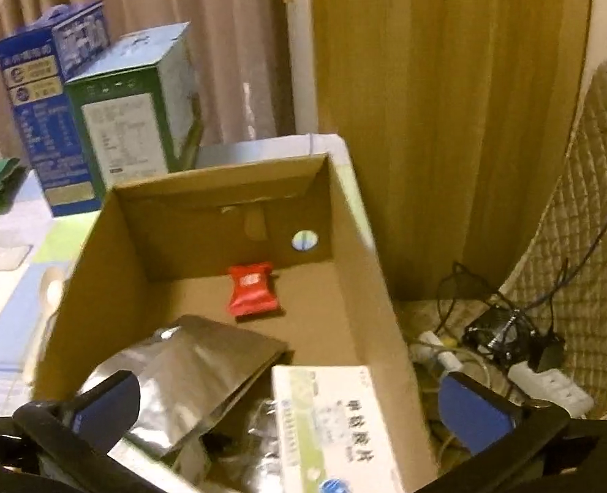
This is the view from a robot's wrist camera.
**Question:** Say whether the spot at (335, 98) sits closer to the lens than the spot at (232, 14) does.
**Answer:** yes

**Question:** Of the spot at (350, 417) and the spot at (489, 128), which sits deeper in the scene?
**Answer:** the spot at (489, 128)

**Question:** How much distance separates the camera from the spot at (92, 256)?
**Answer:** 35cm

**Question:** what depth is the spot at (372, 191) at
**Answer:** 83cm

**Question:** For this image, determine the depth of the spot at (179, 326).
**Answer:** 33cm

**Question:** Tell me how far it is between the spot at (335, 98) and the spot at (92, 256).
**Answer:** 49cm

